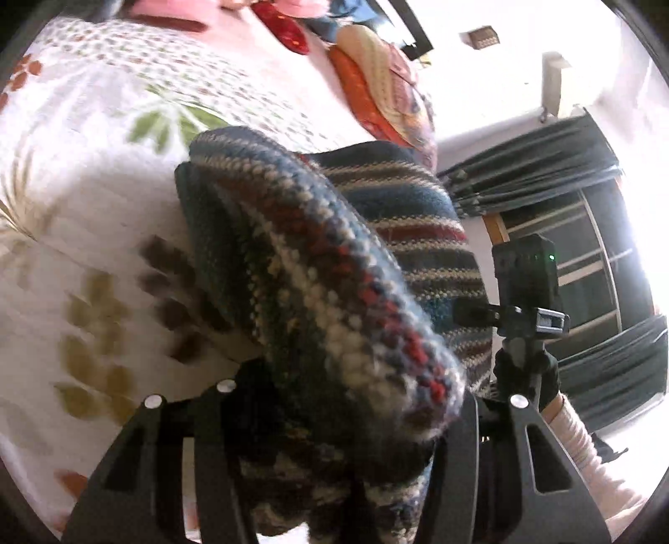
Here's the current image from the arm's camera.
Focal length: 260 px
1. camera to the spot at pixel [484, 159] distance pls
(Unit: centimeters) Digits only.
229.4
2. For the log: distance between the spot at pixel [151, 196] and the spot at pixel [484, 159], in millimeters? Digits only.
3050
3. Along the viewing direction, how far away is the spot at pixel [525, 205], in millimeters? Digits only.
2058
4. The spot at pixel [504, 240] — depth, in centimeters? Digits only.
225.4
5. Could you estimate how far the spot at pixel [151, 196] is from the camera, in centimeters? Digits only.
14.7
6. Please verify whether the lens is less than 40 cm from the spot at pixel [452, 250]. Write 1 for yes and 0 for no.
1
